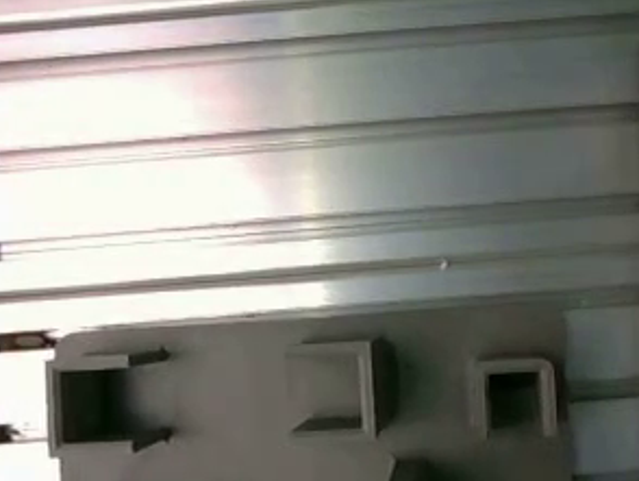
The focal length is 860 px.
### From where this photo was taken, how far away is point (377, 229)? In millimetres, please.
~374 millimetres.

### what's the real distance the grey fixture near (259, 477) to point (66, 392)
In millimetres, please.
~85 millimetres.

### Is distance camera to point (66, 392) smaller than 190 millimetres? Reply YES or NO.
NO.

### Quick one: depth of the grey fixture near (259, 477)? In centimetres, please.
~36.8 centimetres.

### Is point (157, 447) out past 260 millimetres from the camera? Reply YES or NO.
YES.

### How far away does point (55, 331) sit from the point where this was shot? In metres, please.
~0.398 metres.

